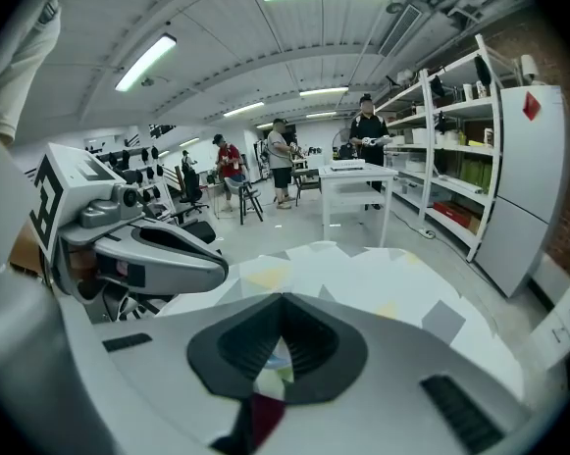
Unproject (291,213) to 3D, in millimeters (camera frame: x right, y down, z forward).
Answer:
(122, -251, 2591)

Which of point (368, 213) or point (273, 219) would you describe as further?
point (273, 219)

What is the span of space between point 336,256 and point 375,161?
2222mm

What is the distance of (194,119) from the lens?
3782 millimetres

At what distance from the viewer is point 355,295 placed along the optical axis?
0.23m

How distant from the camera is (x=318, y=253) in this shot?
339mm

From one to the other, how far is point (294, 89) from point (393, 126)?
2.93m

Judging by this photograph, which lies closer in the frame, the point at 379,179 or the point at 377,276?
the point at 377,276

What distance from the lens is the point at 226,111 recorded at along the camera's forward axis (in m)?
3.96

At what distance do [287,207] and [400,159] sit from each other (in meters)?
2.27

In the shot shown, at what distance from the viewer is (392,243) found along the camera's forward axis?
1.41m

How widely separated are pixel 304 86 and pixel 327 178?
4117 mm

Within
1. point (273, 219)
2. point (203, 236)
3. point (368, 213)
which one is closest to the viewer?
point (203, 236)

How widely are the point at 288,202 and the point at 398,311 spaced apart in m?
2.92

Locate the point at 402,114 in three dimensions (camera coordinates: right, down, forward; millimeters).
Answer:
(2502, -2359, 2132)

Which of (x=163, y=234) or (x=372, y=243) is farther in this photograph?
(x=372, y=243)

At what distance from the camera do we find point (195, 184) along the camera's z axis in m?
3.53

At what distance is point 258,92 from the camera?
10.316ft

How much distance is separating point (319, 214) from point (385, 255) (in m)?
2.17

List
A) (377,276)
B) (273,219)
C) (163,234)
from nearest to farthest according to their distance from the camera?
1. (163,234)
2. (377,276)
3. (273,219)

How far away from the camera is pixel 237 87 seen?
264.6 cm

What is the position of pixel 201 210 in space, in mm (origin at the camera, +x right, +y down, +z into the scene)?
(-2278, -457, 3706)

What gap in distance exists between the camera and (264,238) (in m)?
1.96
